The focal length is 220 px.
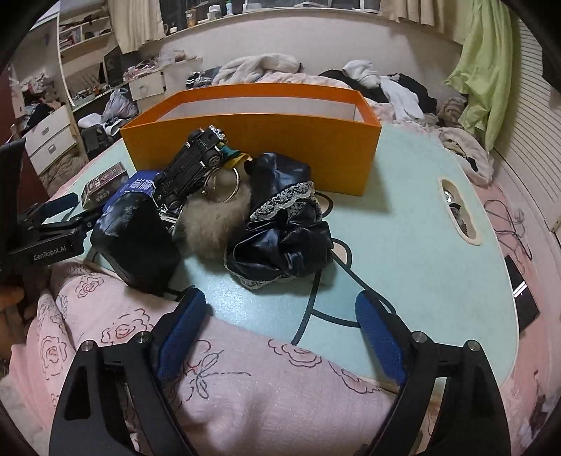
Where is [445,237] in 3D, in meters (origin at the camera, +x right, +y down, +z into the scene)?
(0.148, 0.002, 0.152)

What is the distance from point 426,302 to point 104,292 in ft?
0.705

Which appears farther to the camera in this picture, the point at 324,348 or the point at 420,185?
the point at 420,185

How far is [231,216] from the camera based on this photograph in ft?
0.411

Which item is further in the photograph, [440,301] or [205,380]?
[440,301]

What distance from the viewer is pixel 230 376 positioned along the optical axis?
0.239 feet

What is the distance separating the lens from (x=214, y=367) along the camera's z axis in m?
0.077

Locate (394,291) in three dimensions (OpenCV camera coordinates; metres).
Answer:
(0.075, 0.037, 0.124)

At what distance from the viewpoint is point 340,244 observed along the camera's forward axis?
0.151 meters

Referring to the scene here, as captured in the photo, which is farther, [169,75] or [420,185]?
[169,75]

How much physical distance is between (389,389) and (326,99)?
28.9 cm

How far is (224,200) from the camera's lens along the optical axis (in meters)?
0.132

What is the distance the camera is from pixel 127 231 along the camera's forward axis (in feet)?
0.301

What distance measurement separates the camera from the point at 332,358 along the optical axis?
0.328 feet

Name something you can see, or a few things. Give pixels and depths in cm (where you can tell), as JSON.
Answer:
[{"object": "pink flowered quilt", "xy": [245, 386], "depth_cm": 6.9}, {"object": "table", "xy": [420, 218], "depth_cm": 16.8}, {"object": "black case", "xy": [137, 241], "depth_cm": 9.9}, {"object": "black lace-trimmed pouch", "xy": [284, 224]}, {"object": "black toy car", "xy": [193, 161], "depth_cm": 13.2}, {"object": "furry pompom", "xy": [210, 224], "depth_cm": 12.1}]

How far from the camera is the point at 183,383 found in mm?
66

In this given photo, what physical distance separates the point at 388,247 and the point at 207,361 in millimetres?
140

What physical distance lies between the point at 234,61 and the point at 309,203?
131.6 centimetres
